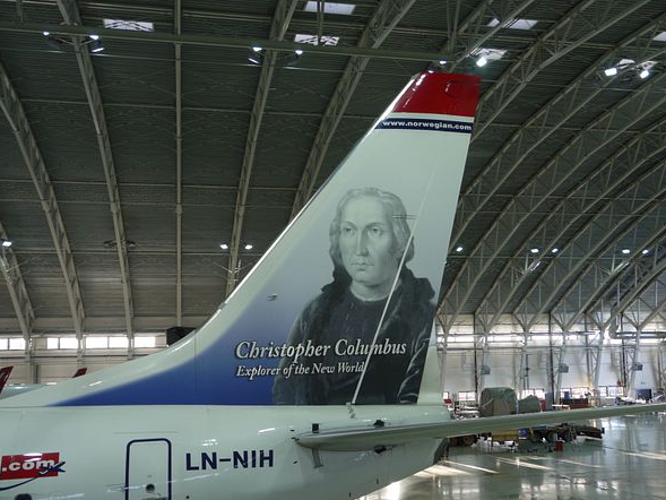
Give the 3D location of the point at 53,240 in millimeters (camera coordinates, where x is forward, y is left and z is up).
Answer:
(38674, 16400, 541)

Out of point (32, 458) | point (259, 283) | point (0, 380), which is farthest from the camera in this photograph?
point (0, 380)

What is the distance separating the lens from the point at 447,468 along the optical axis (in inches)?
956

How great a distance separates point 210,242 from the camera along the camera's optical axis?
42.1 m

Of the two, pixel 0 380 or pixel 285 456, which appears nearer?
pixel 285 456

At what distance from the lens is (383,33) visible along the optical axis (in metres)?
22.8

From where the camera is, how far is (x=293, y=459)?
21.0 feet

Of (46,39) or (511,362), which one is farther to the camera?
(511,362)

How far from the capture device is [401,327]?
23.1ft

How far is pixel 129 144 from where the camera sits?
108 ft

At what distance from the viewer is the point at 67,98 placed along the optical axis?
29.1m

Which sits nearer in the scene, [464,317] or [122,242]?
[122,242]

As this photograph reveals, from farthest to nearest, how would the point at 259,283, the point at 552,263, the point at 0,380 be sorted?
the point at 552,263 > the point at 0,380 > the point at 259,283

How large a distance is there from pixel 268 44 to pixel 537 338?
4417 cm

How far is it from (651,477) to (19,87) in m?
29.0

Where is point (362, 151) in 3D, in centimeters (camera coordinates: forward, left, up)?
(710, -33, 108)

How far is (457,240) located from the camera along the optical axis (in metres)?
43.2

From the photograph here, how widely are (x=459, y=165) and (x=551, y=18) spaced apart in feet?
68.4

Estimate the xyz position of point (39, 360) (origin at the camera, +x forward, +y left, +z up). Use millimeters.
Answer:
(47675, 21420, -8069)

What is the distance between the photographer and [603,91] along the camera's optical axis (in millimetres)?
30655

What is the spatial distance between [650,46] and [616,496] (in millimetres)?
19254

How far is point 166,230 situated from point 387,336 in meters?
35.3

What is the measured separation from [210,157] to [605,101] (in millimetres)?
20246
